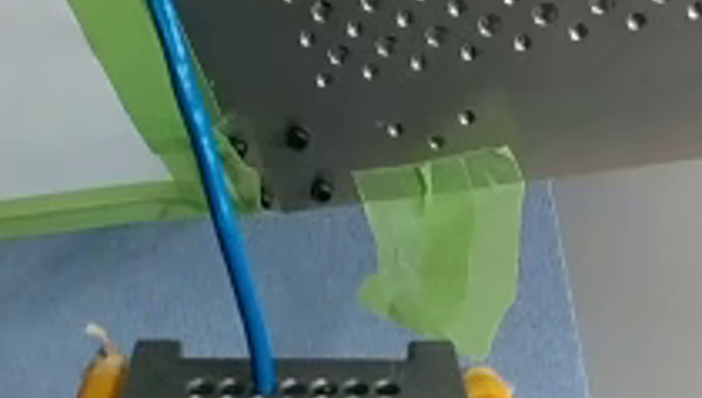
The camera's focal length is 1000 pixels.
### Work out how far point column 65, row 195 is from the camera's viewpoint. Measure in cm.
49 centimeters

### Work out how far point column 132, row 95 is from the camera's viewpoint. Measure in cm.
43 centimeters

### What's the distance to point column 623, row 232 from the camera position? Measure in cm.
60 centimeters

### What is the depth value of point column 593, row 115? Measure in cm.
40 centimeters

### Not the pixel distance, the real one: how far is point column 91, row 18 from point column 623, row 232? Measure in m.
0.34 meters

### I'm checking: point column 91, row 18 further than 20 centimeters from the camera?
Yes

